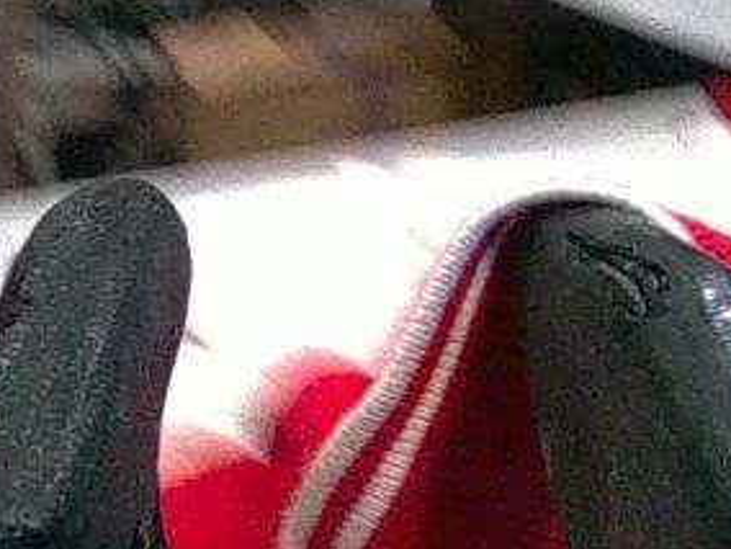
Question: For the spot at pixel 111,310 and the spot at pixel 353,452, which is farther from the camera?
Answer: It would be the spot at pixel 353,452.

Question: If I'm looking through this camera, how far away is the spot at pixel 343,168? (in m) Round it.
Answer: The spot at pixel 343,168 sits about 0.61 metres away.

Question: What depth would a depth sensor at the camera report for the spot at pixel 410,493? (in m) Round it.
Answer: 0.11 metres, roughly.

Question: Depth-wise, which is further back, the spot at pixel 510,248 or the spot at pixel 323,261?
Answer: The farther one is the spot at pixel 323,261.

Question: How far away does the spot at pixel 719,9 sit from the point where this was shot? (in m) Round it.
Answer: The camera is 0.91 metres from the spot at pixel 719,9.

